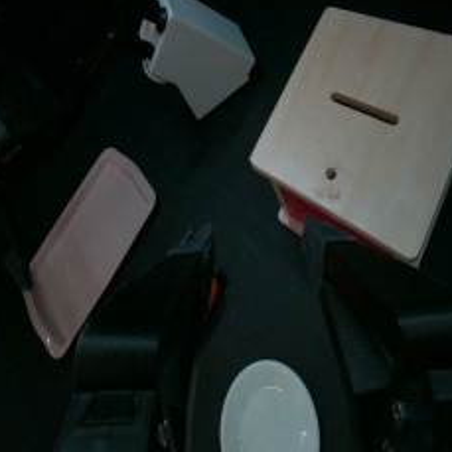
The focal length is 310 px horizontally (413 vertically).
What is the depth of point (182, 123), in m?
0.51
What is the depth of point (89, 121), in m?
0.61
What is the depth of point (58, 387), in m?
0.42
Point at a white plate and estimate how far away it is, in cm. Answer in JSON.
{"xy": [267, 407], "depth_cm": 31.2}
